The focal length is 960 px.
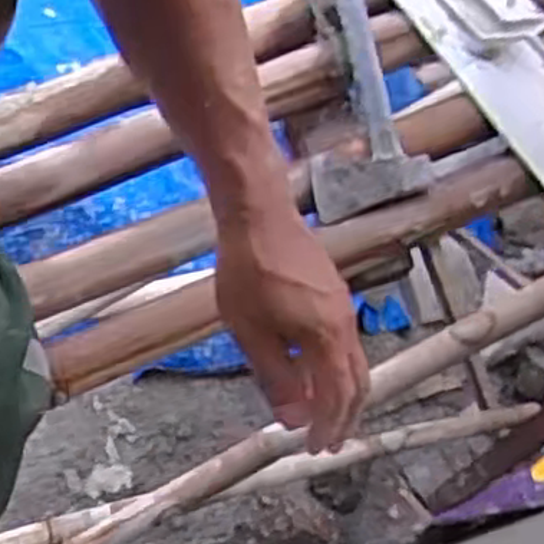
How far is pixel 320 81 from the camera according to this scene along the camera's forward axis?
81.6cm

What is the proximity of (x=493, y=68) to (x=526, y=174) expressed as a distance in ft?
0.31

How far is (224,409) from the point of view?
2240mm

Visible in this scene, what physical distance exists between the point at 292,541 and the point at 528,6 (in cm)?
161.5

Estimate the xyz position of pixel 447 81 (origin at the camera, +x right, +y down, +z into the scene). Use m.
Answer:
(0.143, -0.156, 0.832)

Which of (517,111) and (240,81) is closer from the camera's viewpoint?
(240,81)

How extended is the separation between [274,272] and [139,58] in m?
0.13

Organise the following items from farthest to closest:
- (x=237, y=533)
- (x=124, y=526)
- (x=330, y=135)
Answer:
(x=237, y=533) > (x=124, y=526) > (x=330, y=135)

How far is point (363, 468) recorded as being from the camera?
235.1cm

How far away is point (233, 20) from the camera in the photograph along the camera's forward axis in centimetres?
49.4

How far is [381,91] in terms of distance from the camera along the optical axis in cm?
78.3

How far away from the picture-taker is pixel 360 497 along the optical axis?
238.9 cm

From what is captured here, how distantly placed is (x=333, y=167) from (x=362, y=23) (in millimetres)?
114

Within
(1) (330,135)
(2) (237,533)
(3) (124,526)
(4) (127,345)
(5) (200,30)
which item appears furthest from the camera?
(2) (237,533)

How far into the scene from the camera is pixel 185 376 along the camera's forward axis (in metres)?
2.27

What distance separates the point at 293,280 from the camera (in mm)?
492

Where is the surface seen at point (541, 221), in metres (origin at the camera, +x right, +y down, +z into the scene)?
(0.769, -0.137, 2.861)

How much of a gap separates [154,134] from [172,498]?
630mm

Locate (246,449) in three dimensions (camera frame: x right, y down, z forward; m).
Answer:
(-0.033, 0.231, 1.224)

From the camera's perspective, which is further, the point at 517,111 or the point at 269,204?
the point at 517,111

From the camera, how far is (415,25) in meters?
0.84

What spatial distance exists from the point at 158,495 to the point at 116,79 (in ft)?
2.14

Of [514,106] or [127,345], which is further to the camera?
[514,106]
